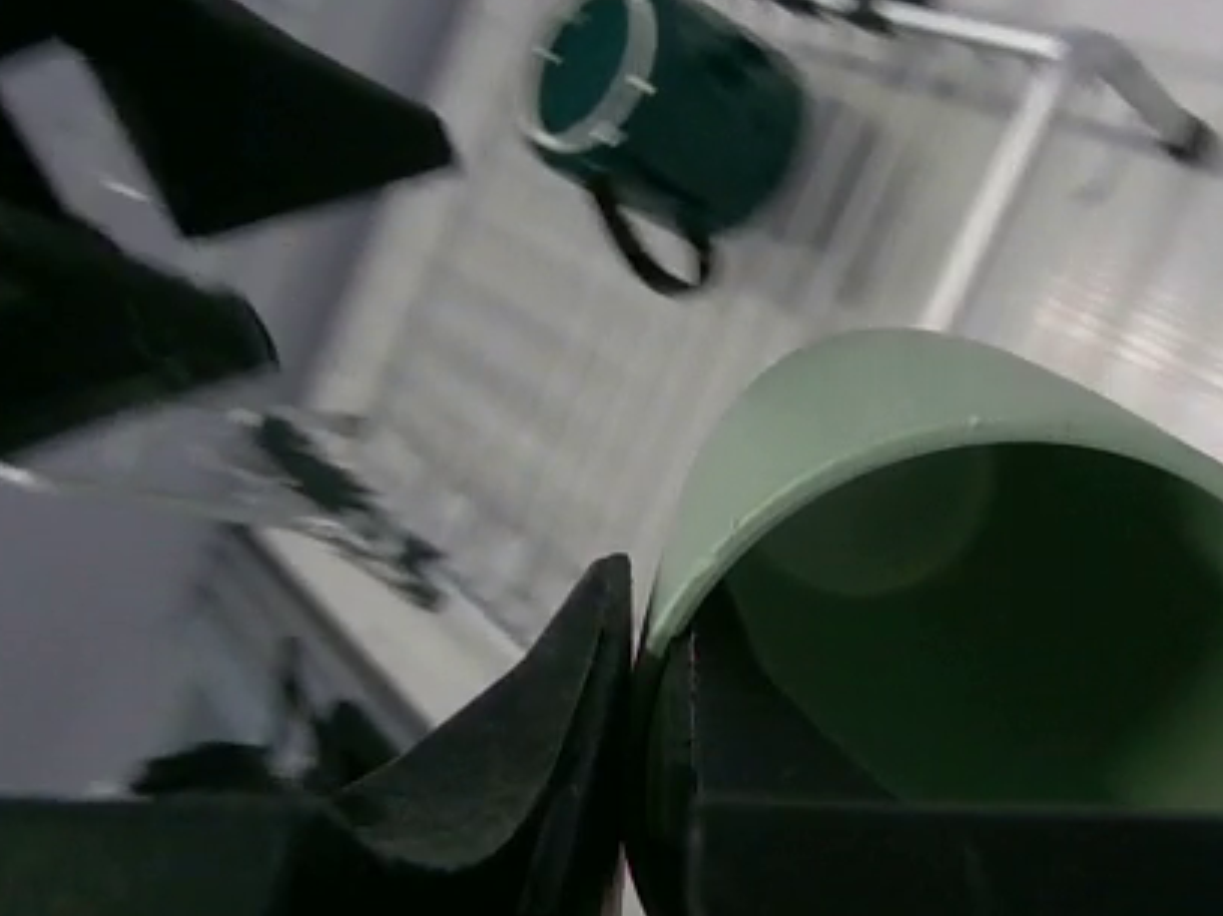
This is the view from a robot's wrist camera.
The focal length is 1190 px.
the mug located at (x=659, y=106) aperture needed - 11.0cm
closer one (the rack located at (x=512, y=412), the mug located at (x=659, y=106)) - the mug
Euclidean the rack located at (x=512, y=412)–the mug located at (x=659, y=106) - 24.9cm
